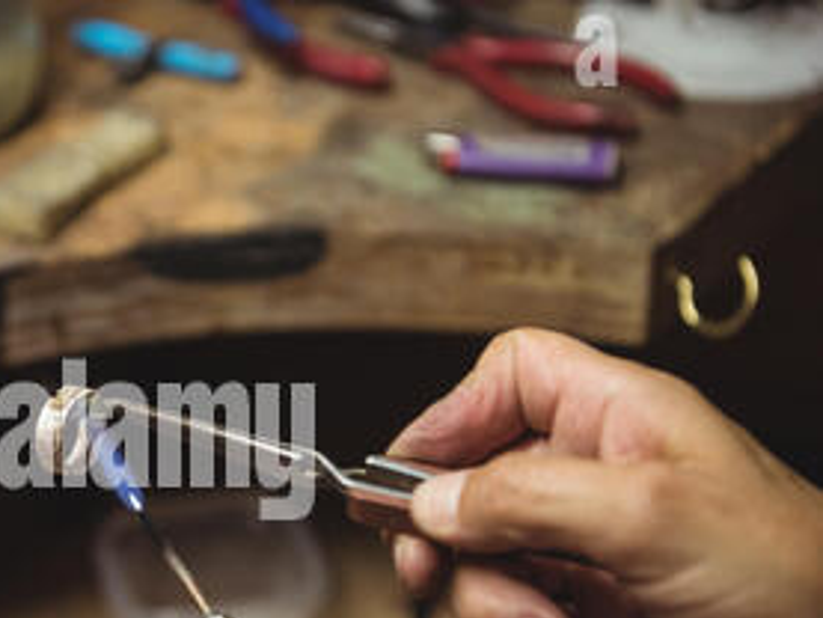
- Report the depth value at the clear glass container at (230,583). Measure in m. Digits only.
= 1.032
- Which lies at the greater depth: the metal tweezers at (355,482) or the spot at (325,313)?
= spot at (325,313)
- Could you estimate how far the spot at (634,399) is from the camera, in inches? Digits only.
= 25.8
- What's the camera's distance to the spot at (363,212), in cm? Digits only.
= 79.4
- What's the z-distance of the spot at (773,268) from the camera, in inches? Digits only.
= 34.5
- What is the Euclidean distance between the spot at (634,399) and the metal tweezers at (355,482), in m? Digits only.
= 0.083
